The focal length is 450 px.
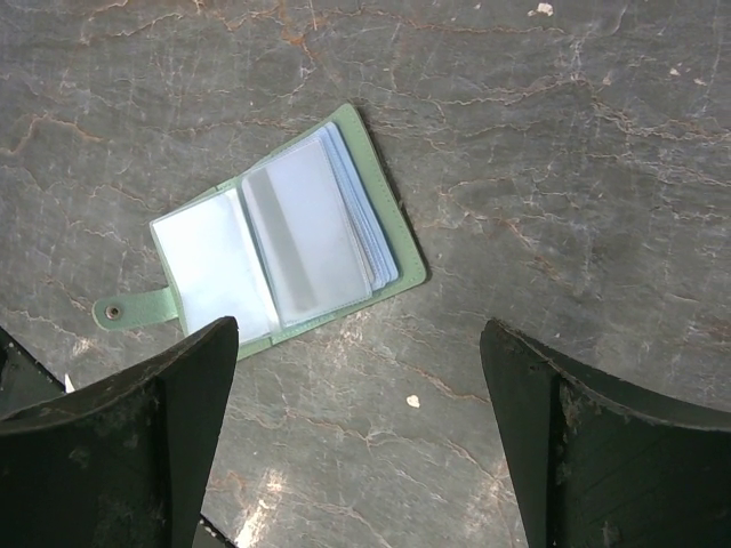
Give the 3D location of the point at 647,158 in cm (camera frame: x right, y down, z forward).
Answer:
(12.4, -5.2, 19.4)

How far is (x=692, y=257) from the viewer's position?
0.620 feet

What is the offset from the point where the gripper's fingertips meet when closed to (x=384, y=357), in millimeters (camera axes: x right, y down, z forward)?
(13, 27, 93)

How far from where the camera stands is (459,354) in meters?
0.227

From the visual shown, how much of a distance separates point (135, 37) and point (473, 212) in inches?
10.45

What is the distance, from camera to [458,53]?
224mm

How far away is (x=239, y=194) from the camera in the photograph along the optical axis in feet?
0.864

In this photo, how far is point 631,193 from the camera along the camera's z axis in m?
0.197

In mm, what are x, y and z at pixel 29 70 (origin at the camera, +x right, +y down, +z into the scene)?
(-264, -162, 351)

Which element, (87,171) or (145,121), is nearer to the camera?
(145,121)

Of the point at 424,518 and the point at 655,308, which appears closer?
the point at 655,308

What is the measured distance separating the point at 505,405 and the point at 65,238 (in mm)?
347

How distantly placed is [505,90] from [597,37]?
0.146 ft

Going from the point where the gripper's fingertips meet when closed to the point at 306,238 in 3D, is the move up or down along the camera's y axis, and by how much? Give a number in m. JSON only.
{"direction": "up", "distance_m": 0.038}

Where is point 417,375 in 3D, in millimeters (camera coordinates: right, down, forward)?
(28, 52, 236)

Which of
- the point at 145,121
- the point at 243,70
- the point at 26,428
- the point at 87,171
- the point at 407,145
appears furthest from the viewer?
the point at 87,171

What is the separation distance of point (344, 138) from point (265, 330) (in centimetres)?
11.6

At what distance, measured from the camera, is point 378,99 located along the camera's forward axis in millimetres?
241

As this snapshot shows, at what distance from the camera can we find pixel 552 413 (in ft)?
0.313

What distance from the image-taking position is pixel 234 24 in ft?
0.904

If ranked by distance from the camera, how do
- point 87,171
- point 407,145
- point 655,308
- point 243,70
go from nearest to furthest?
1. point 655,308
2. point 407,145
3. point 243,70
4. point 87,171

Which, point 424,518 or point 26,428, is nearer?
point 26,428

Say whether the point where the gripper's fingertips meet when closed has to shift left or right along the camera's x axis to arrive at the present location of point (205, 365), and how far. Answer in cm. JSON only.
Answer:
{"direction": "left", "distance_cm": 4.0}

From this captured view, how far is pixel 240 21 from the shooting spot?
0.274m

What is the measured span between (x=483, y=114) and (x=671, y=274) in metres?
0.112

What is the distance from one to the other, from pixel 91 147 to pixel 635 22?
13.59 inches

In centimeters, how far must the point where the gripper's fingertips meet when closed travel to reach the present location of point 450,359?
9.6
